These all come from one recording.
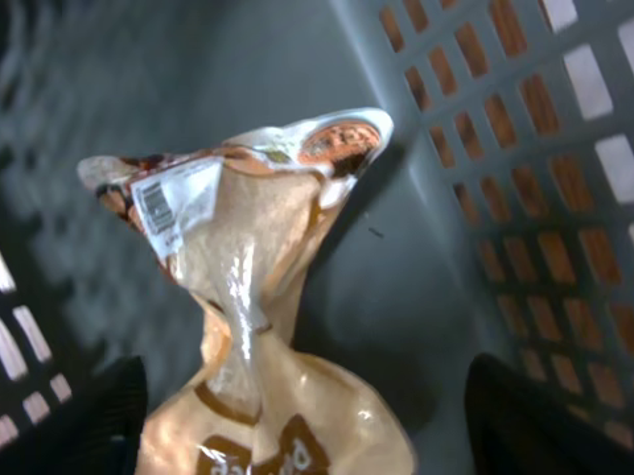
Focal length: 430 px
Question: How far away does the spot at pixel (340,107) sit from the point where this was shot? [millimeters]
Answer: Somewhere near 259 millimeters.

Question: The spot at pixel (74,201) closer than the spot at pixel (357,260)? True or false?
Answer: true

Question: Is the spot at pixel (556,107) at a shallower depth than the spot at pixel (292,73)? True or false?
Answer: true

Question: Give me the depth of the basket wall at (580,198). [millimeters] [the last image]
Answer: 193 millimeters, roughly.

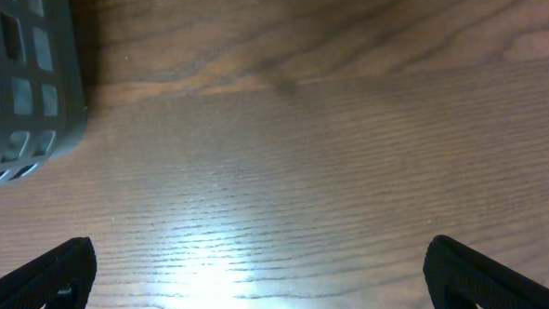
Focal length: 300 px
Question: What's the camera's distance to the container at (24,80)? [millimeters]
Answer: Around 165 millimeters.

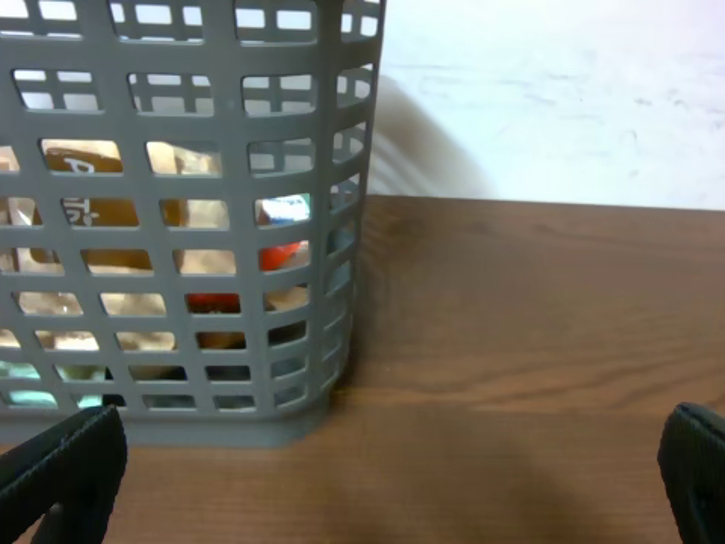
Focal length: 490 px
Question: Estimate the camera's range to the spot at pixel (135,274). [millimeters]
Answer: 210 millimeters.

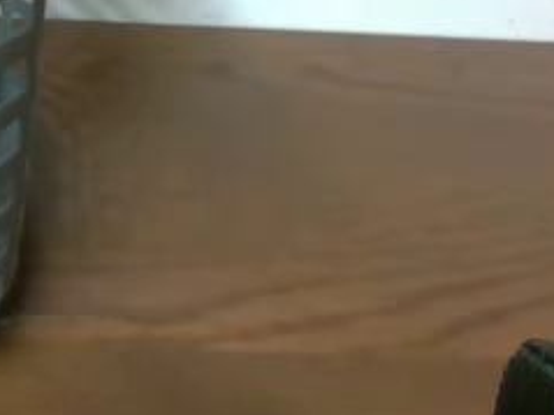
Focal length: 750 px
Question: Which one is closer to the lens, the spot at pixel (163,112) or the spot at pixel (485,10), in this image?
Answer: It looks like the spot at pixel (163,112) is nearer.

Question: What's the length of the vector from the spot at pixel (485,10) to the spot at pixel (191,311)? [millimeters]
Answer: About 430 millimeters apart.

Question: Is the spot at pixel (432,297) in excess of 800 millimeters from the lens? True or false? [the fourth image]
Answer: false

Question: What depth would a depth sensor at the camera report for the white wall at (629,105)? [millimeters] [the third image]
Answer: The depth is 540 millimeters.

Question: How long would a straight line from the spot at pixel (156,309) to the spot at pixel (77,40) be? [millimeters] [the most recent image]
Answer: Straight line: 293 millimeters.

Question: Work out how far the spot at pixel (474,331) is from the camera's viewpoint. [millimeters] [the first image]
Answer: Maybe 275 millimeters.

